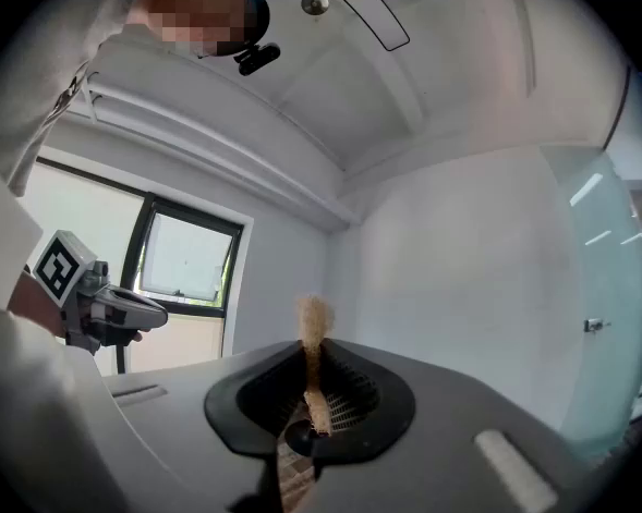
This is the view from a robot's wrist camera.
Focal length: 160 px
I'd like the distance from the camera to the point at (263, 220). 148.6 cm.
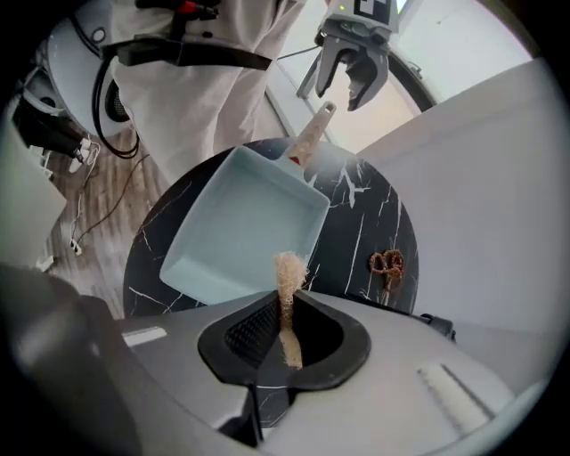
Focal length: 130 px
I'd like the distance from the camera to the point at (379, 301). 28.7 cm.
